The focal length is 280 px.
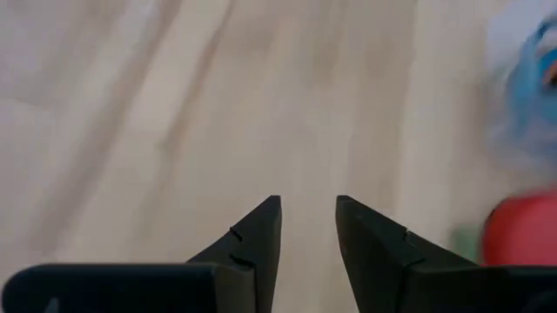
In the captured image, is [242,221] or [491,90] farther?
[491,90]

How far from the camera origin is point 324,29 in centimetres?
28.3

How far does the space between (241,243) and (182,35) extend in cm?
24.5

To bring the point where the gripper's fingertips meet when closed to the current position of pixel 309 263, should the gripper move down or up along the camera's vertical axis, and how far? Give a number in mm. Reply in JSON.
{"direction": "down", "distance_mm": 59}

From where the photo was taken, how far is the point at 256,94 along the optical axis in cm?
24.7

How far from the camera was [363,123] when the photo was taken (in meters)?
0.253

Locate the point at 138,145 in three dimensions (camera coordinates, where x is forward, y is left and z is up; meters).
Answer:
(0.217, 0.110, 0.010)

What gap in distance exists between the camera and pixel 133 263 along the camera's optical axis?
0.191 m

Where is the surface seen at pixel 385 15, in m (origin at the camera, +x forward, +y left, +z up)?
(0.301, -0.114, 0.155)

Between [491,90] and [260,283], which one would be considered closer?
[260,283]

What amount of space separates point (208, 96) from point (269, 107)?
0.053 metres

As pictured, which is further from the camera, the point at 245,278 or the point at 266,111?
the point at 266,111

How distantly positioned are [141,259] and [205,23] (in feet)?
0.693

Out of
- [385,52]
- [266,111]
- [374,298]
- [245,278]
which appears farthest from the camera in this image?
[385,52]

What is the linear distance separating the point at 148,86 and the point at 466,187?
29.0 centimetres

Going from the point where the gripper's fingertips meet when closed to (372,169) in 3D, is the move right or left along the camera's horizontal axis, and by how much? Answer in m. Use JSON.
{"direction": "right", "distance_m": 0.068}

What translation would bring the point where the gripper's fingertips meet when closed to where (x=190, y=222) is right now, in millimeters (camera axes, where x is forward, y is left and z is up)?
(95, 76, -28)

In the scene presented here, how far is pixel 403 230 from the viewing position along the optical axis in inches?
2.90

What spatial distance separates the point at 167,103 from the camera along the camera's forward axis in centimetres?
23.2

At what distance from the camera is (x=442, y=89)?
11.03 inches

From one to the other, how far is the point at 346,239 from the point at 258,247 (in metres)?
0.038

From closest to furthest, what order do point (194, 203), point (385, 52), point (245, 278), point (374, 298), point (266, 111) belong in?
point (245, 278) < point (374, 298) < point (194, 203) < point (266, 111) < point (385, 52)

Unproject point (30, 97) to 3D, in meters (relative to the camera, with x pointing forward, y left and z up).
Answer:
(0.217, 0.195, 0.047)

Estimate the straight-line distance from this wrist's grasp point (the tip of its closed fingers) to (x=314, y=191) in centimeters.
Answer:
11.8

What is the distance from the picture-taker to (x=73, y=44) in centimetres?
23.7

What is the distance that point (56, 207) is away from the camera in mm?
195

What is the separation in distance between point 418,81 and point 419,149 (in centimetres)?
7.4
